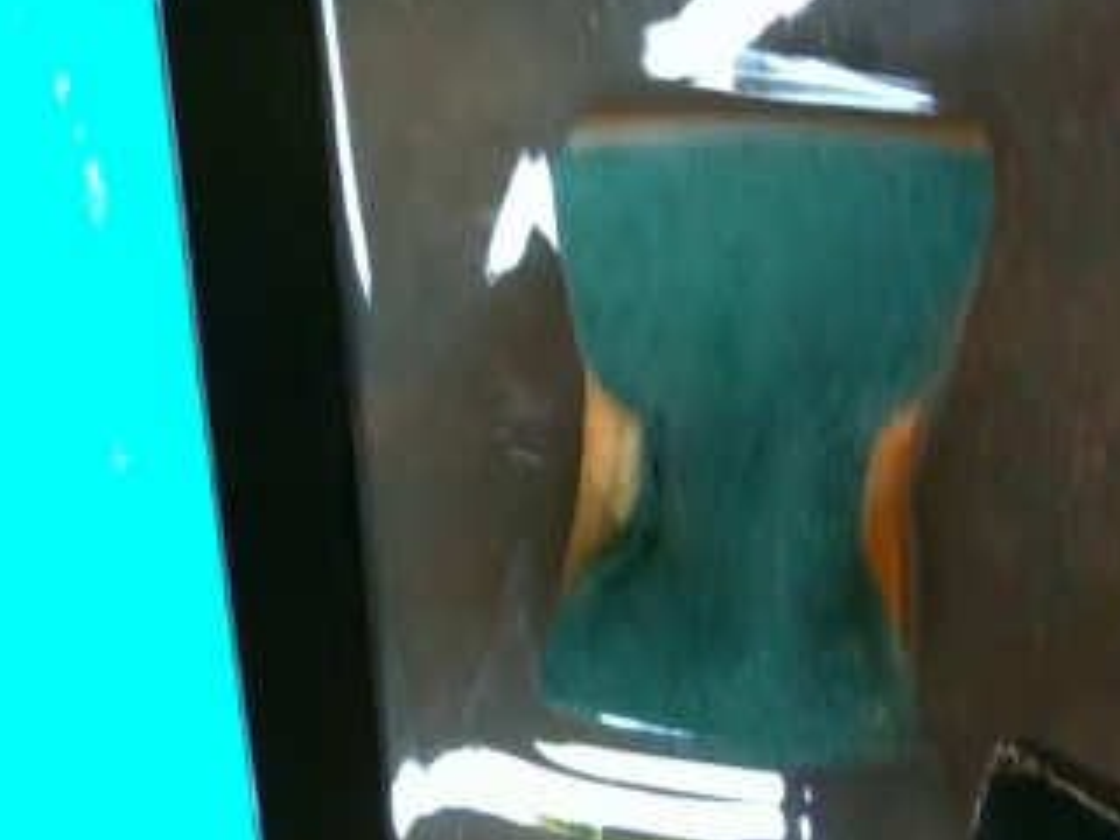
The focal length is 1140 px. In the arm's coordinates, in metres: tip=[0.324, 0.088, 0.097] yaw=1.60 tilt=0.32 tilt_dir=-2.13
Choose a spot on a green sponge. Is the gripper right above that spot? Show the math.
Green sponge: at (768, 439)
Spot straight below the gripper: (576, 475)
Error right in the image: about 0.027 m
Error up in the image: about 0.012 m
Image right, in the arm's axes = (cos(yaw), sin(yaw)) = (cos(1.60), sin(1.60)) = (-0.029, 1.000)
Image up, in the arm's axes = (-sin(yaw), cos(yaw)) = (-1.000, -0.029)
Move = error right * image right + error up * image up = 0.027 * (-0.029, 1.000) + 0.012 * (-1.000, -0.029) = (-0.013, 0.027) m
Target = tip + move = (0.324, 0.088) + (-0.013, 0.027) = (0.311, 0.115) m
Distance to move = sqrt((-0.013)^2 + 0.027^2) = 0.030 m
Lined up (within 0.02 m)? 0.030 >= 0.02, so no
